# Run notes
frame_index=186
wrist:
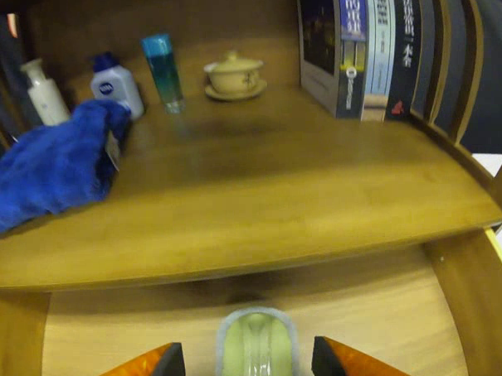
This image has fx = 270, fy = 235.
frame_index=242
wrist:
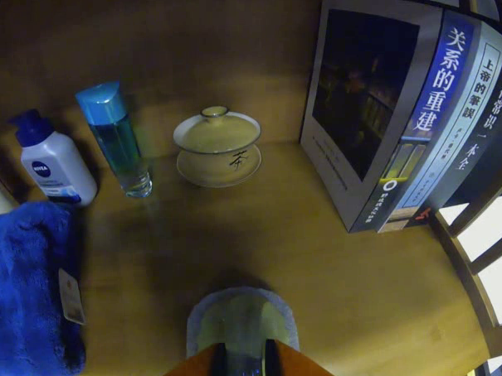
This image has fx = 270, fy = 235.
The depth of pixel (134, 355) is 153 mm.
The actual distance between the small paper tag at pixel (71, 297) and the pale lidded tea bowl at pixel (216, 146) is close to 194 mm.
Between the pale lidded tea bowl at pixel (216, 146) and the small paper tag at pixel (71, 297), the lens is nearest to the small paper tag.
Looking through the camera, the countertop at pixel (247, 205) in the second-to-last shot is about 205 mm away.
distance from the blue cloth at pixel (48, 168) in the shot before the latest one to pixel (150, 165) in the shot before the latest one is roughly 106 mm
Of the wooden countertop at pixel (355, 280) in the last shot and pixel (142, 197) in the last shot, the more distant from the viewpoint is pixel (142, 197) in the last shot.
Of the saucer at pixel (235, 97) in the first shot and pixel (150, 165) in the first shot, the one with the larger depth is the saucer at pixel (235, 97) in the first shot.
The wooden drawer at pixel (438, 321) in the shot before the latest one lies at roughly 213 mm from the camera.
